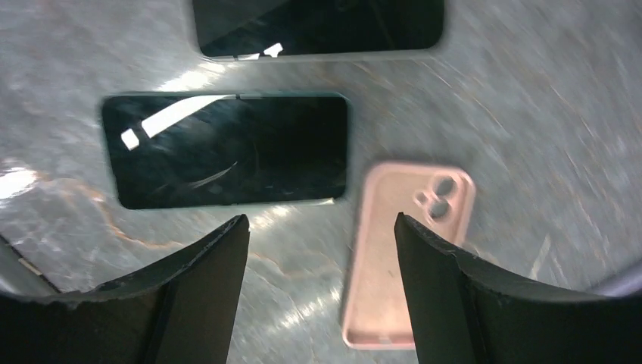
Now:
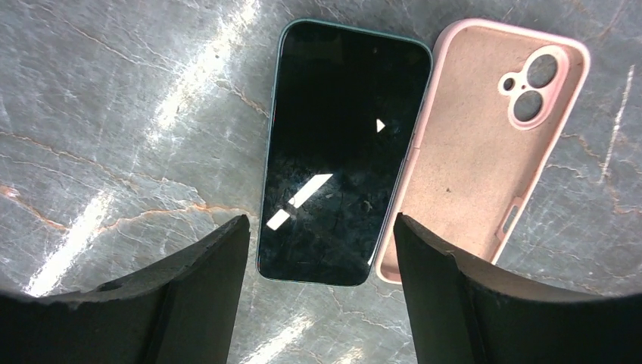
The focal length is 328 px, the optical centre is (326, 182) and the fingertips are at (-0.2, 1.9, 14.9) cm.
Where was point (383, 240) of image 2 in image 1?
[346, 310]
